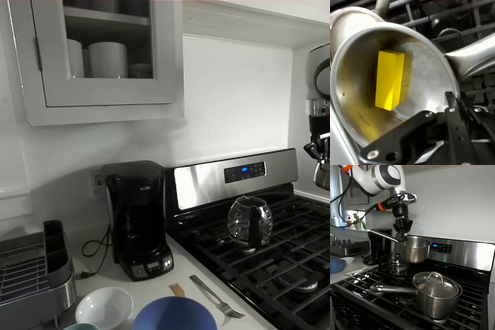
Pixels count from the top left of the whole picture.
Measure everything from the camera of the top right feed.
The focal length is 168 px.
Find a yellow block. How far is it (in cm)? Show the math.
Pixel: (389, 80)
Edges: (386, 109), (391, 50)
Apparent size = √((391 - 386)² + (109 - 50)²) = 59 px
Real size ≈ 8.2 cm
Distance from the camera = focal length × real size / apparent size = 168 × 8.2 / 59 = 23.3 cm
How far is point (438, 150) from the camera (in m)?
0.090
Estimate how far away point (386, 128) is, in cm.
23.2
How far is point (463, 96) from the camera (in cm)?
15.4
